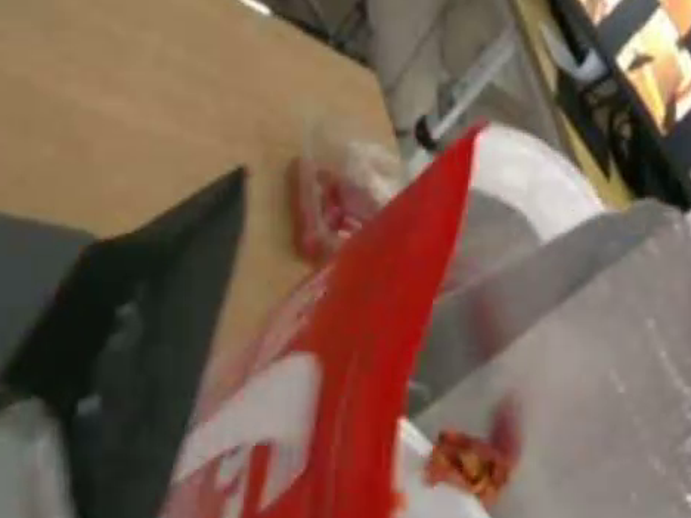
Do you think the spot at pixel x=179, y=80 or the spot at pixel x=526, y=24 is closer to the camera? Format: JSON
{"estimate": "spot at pixel x=179, y=80"}
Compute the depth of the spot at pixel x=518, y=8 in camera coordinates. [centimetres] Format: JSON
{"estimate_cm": 150.9}
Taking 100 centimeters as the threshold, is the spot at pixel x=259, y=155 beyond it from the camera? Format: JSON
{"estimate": false}
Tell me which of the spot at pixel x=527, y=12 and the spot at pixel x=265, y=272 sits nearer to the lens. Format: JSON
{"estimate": "spot at pixel x=265, y=272"}
